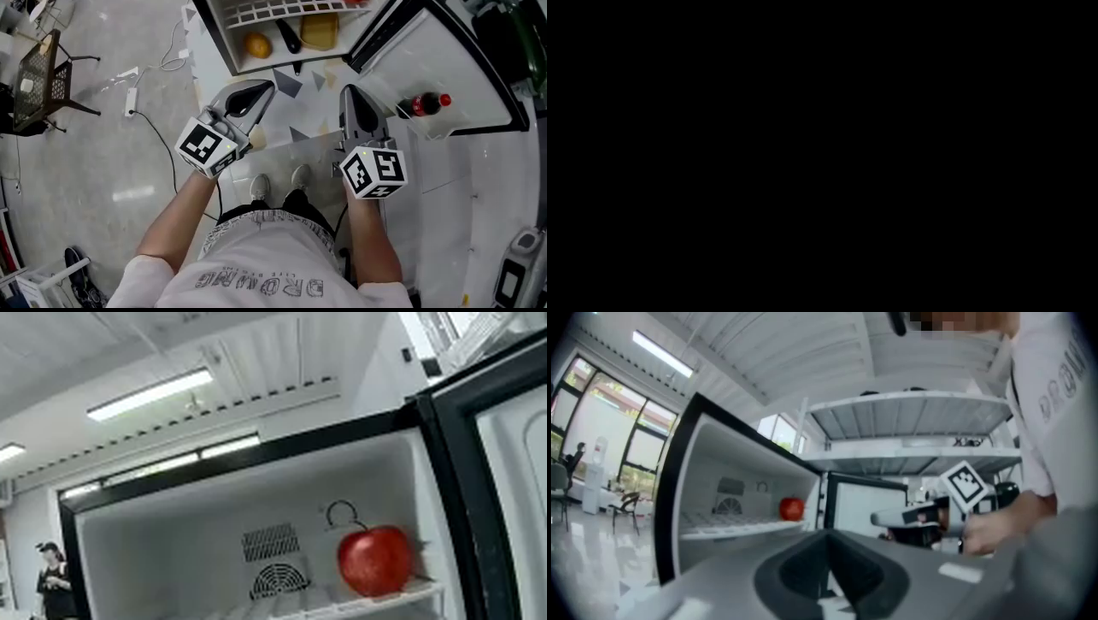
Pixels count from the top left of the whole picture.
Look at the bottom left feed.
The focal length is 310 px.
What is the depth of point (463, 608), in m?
0.247
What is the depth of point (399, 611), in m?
0.421
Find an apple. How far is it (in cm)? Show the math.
Location: (378, 563)
Endpoints: (339, 572), (411, 553)
Apparent size = sqrt((411 - 339)^2 + (572 - 553)^2) = 74 px
Real size: about 7.5 cm
Depth = focal length * real size / apparent size = 310 * 7.5 / 74 = 31.4 cm
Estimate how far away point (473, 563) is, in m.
0.218
